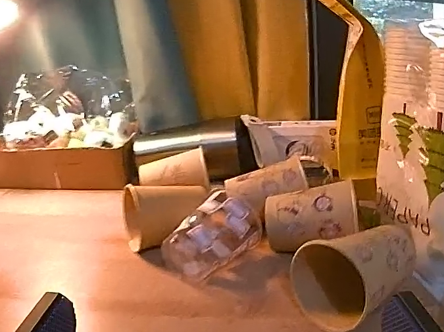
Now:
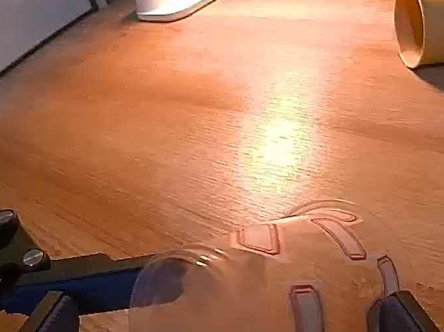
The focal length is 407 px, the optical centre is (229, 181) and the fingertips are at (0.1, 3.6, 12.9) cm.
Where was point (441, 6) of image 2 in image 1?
[156, 200]
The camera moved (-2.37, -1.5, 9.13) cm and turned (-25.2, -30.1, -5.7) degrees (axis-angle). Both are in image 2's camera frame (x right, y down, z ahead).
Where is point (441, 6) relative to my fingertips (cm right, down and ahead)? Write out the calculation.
Same point in image 1: (156, 200)
Lens distortion: too large to triangulate
Depth ≈ 25.7 cm
Right of the camera ≈ 16.1 cm
Down from the camera ≈ -13.4 cm
From the fingertips = (right, down, depth) - fingertips = (16.1, -13.4, 25.7) - (0.1, 3.6, 12.9) = (16.0, -17.0, 12.8) cm
Between the fingers? no
